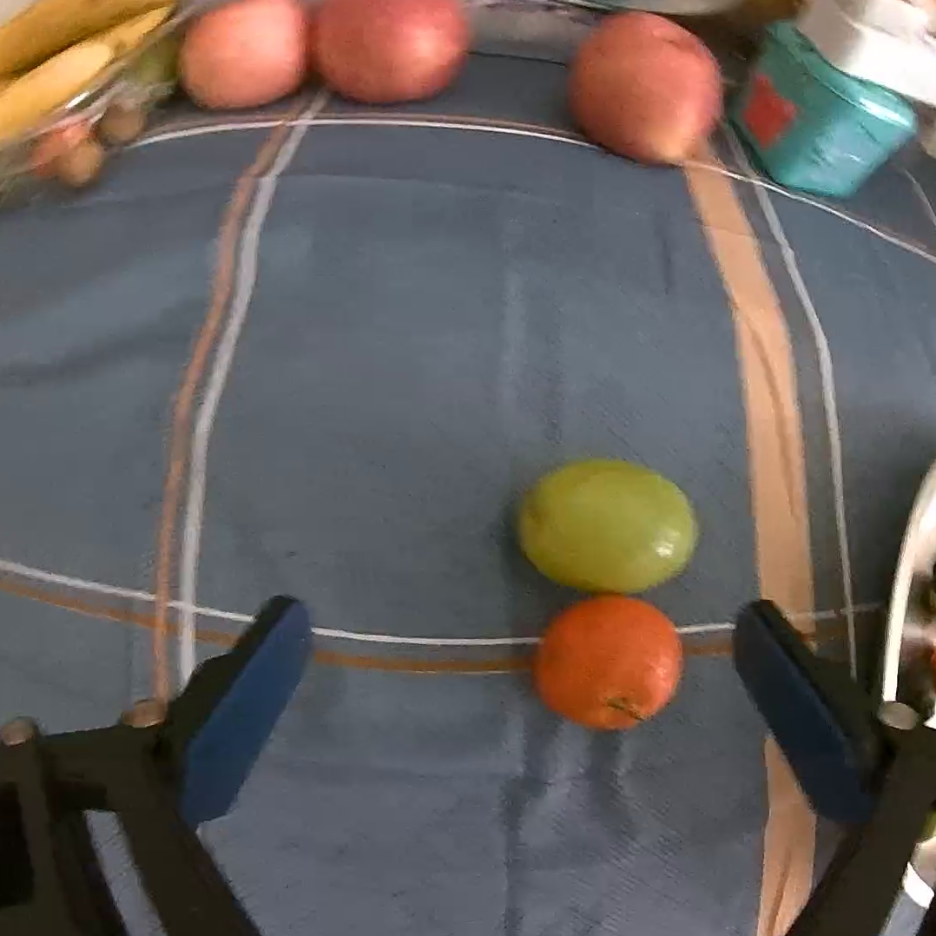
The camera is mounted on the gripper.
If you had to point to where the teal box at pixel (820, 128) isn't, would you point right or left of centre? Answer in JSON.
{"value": "left"}
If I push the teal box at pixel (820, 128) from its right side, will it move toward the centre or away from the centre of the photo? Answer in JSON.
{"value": "toward the centre"}
